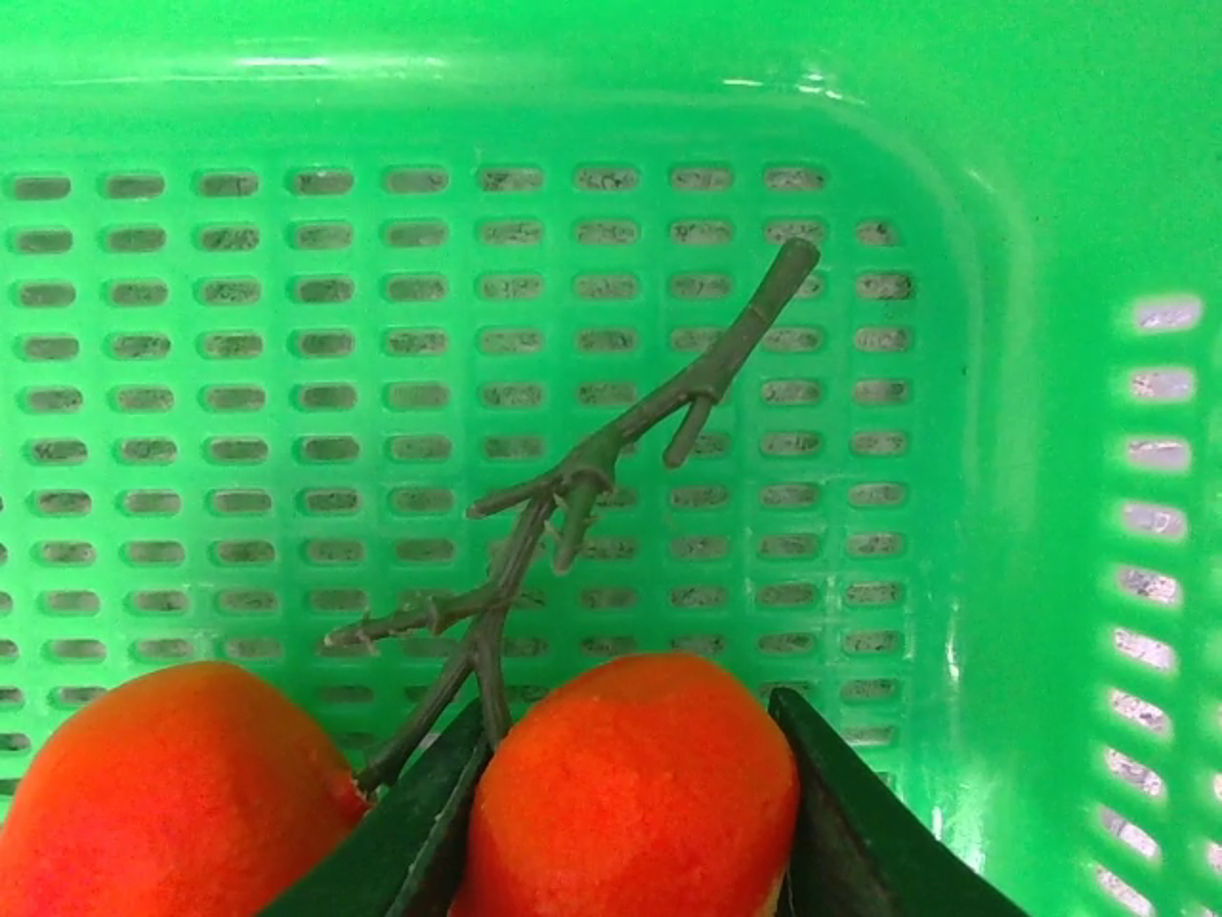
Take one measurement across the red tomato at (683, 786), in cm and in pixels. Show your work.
Real size ≈ 3.1 cm
Edges: (480, 786), (799, 786)
Size in pixels = 799 − 480 = 319 px
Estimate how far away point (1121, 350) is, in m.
0.082
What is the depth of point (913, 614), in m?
0.098
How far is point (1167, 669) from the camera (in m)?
0.079
